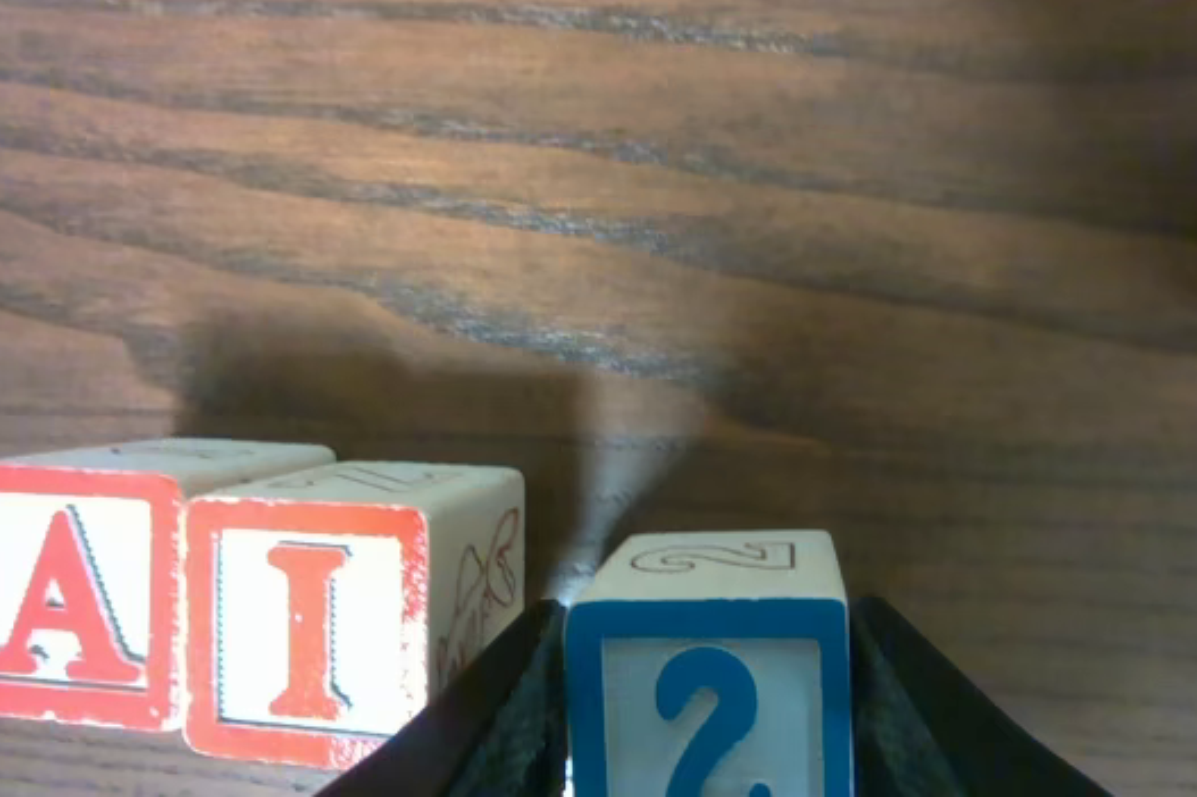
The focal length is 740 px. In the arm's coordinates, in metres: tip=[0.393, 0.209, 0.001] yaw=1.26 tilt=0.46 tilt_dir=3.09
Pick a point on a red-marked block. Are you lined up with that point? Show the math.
Red-marked block: at (353, 566)
Going straight down, the gripper lands at: (695, 655)
Gap right in the picture ≈ -0.034 m
Gap up in the picture ≈ 0.014 m
Picture right, in the arm's axes = (cos(yaw), sin(yaw)) = (cos(1.26), sin(1.26)) = (0.306, 0.952)
Picture up, in the arm's axes = (-sin(yaw), cos(yaw)) = (-0.952, 0.306)
Move = gap right × picture right + gap up × picture up = -0.034 × (0.306, 0.952) + 0.014 × (-0.952, 0.306) = (-0.024, -0.028) m
New position = tip + move = (0.393, 0.209) + (-0.024, -0.028) = (0.369, 0.181) m
Distance to move = √((-0.024)² + (-0.028)²) = 0.037 m
Lined up (within 0.02 m)? 0.037 ≥ 0.02, so no
